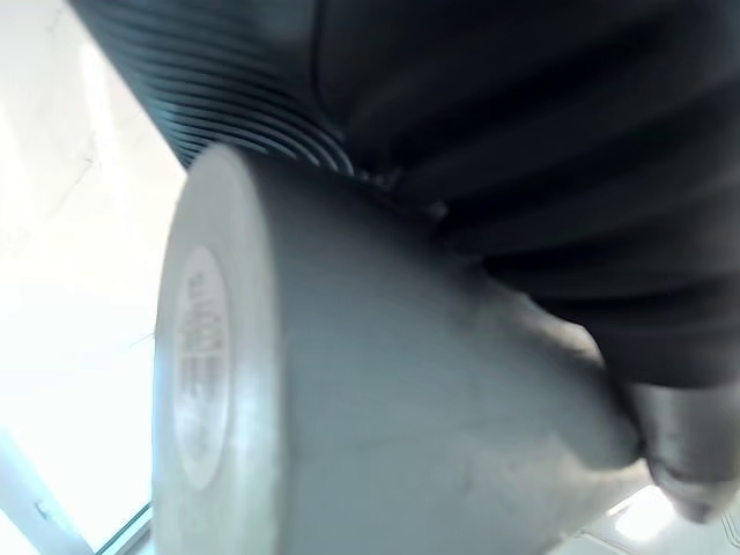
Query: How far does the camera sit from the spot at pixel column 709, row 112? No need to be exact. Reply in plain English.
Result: About 4 cm from the camera.
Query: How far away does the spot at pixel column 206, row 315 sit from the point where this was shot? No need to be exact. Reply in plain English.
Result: Depth: 6 cm.
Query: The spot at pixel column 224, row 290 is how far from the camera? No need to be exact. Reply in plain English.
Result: I'd say 6 cm.
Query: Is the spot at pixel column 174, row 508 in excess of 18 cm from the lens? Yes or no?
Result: no
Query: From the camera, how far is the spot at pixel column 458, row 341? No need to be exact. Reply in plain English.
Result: The depth is 6 cm.
